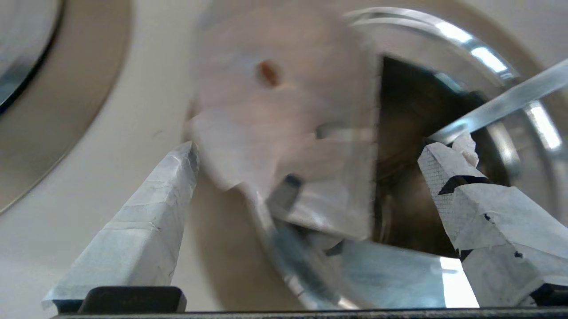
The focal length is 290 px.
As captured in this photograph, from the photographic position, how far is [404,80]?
0.203 metres

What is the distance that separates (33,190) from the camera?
0.443 ft

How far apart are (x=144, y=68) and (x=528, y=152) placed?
273 millimetres

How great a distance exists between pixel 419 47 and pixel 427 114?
5.4 cm

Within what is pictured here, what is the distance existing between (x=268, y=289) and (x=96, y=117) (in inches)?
5.07

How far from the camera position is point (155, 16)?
6.98 inches

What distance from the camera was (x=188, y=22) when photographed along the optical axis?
0.596ft

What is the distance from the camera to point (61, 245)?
130 mm

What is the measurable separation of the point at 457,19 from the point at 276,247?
227 mm

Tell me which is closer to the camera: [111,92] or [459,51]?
[111,92]

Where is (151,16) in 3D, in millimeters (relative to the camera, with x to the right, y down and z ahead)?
(-84, -90, 177)

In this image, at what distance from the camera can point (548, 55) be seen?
0.838 feet

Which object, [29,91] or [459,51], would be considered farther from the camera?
[459,51]

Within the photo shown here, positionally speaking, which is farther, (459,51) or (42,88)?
(459,51)

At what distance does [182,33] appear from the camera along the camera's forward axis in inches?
7.03

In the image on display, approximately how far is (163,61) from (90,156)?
0.224ft

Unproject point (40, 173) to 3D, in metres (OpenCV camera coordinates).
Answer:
(-0.120, 0.006, 0.138)

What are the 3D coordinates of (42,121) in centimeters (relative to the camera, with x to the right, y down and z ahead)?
(-12.5, -2.0, 14.5)

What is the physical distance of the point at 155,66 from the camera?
0.550 ft

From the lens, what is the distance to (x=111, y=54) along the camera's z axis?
16.3 cm

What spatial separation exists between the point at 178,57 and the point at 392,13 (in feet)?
0.516
